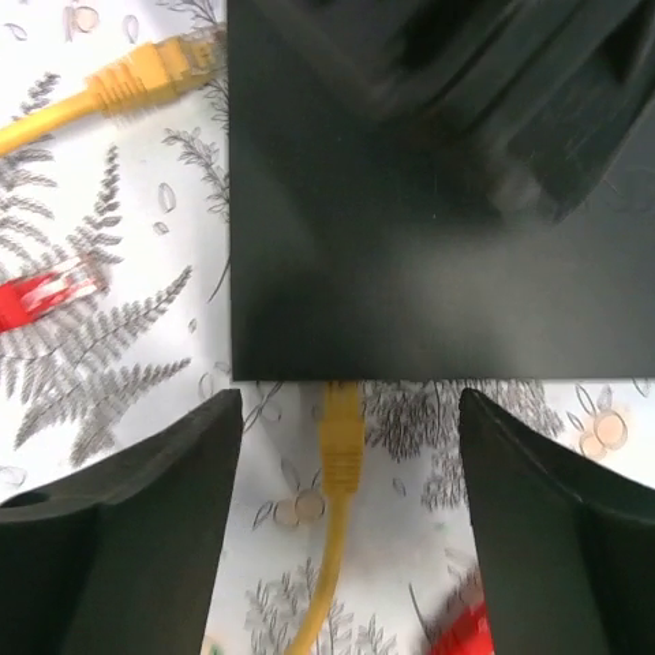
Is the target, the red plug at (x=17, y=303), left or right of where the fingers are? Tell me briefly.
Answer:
Going by the photo, left.
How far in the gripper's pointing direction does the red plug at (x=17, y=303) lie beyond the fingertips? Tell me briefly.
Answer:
1.0 inches along the approach axis.
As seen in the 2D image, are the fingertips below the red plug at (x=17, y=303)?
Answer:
Yes.
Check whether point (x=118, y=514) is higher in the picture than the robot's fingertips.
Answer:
No.
